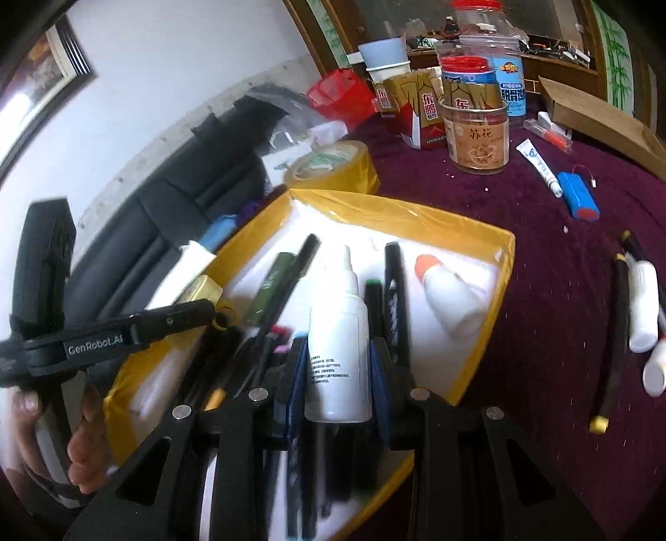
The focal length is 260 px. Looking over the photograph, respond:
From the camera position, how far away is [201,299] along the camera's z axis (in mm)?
164

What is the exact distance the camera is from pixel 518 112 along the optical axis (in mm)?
259

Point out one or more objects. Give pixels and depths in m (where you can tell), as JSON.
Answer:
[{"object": "tube", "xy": [539, 166], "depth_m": 0.207}, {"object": "black pen", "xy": [612, 333]}, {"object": "blue battery", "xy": [578, 199]}, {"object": "white spray bottle", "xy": [338, 333], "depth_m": 0.111}, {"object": "tray", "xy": [495, 300], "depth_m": 0.115}, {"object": "orange cap", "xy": [427, 264], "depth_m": 0.169}]

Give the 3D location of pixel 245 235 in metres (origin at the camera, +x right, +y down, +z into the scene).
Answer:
(-0.091, -0.046, 0.248)

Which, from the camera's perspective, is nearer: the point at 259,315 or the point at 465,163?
the point at 259,315

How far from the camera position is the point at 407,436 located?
0.217ft

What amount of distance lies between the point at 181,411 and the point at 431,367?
13.4cm

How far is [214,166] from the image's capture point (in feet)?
3.127

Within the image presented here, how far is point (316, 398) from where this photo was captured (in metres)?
0.100

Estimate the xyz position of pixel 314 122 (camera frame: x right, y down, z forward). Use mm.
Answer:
(-89, -693, 970)

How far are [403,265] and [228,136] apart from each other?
1.147 meters

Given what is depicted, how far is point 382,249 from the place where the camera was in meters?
0.212

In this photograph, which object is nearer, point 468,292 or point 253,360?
point 468,292

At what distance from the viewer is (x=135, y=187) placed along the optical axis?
33.81 inches

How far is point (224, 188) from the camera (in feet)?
3.248

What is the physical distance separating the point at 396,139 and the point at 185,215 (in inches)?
34.94

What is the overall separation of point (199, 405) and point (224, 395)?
2.9cm

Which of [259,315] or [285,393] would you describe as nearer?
[285,393]
